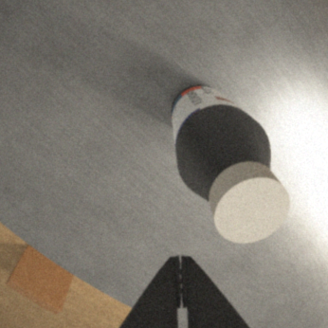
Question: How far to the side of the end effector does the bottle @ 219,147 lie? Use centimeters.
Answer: Right 1.6 centimeters

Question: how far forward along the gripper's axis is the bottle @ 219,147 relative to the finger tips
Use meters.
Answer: 0.017 meters

